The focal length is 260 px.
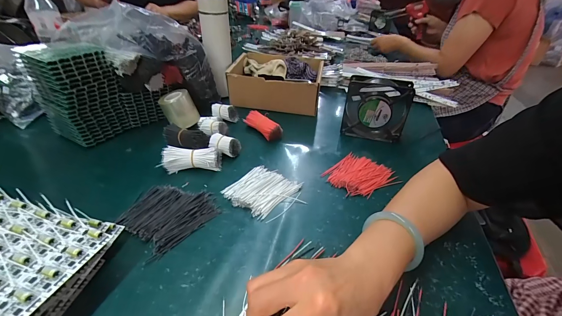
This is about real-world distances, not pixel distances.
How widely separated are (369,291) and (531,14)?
109.2cm

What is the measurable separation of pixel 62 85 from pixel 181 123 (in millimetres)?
188

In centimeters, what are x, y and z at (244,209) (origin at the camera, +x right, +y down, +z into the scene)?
(-5.3, 7.5, 38.1)

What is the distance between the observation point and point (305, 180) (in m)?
0.432

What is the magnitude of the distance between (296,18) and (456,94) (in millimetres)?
854

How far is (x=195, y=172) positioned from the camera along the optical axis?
0.450 metres

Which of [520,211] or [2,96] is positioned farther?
[2,96]

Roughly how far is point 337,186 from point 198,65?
1.216ft

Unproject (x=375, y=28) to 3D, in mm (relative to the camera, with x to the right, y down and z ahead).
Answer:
(561, -771, 1554)

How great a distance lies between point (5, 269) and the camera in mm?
229

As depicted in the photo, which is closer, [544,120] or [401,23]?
[544,120]

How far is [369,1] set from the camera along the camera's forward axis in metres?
2.392

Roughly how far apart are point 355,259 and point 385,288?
37mm

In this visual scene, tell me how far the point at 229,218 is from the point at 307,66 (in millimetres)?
462

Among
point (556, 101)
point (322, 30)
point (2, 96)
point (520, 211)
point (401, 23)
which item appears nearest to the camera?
point (556, 101)

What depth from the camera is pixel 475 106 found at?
0.952 meters

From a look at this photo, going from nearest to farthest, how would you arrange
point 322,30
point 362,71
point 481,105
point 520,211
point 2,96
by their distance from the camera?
1. point 520,211
2. point 2,96
3. point 362,71
4. point 481,105
5. point 322,30

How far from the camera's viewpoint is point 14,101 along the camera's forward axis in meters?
0.513

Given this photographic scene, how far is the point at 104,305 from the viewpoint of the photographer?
0.867 ft

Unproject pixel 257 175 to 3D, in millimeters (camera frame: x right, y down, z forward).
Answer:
(-39, 29, 428)

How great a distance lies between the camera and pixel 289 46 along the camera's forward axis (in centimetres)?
83.2

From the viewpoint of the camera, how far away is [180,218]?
350 mm

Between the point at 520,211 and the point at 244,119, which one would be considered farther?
the point at 244,119
